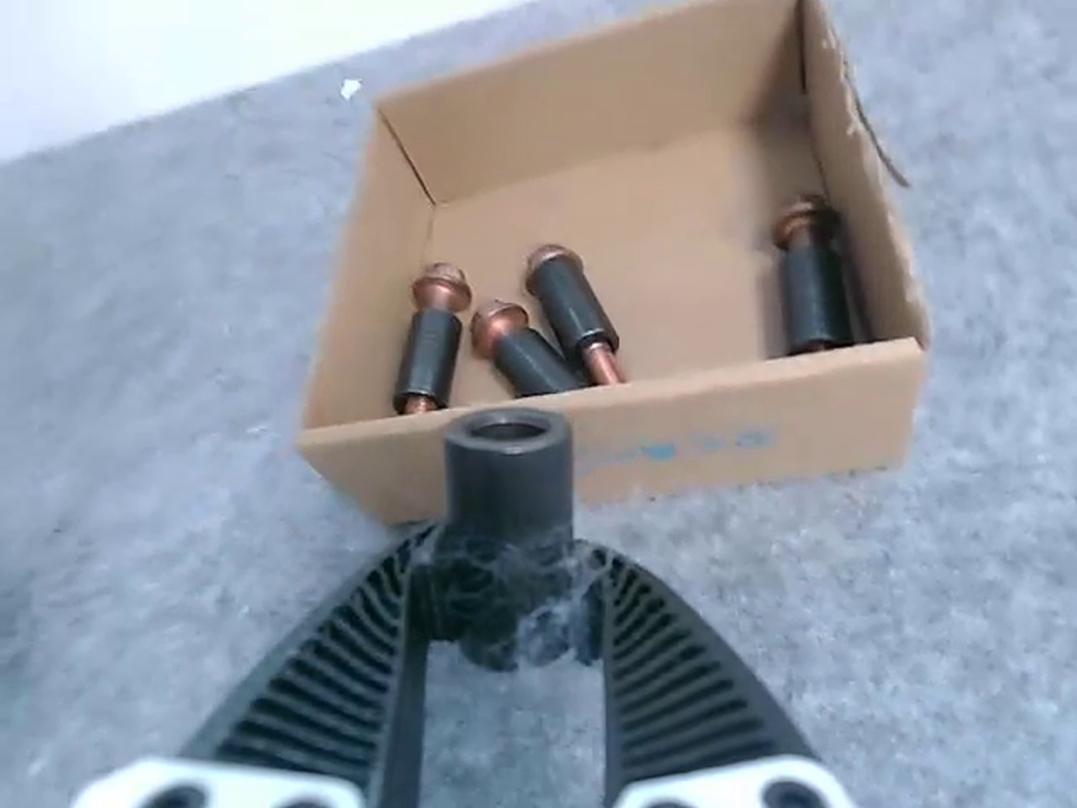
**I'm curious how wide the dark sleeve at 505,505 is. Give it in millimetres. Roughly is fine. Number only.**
16

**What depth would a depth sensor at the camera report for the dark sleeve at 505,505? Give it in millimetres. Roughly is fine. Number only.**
93

